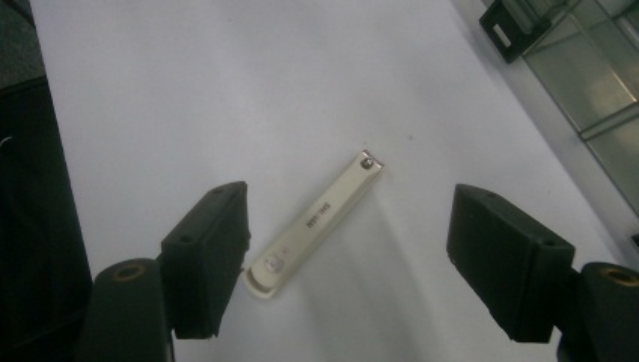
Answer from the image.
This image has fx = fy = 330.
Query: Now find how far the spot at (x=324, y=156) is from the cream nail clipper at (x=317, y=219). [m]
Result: 0.033 m.
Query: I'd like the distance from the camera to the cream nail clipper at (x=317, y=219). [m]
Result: 0.123 m.
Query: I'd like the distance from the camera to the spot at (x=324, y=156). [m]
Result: 0.144 m.
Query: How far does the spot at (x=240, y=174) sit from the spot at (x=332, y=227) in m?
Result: 0.046 m.
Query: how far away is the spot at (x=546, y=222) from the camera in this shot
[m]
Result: 0.140 m.
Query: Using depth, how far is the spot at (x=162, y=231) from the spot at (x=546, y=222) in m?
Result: 0.162 m.
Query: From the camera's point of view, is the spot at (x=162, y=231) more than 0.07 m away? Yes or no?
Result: Yes.
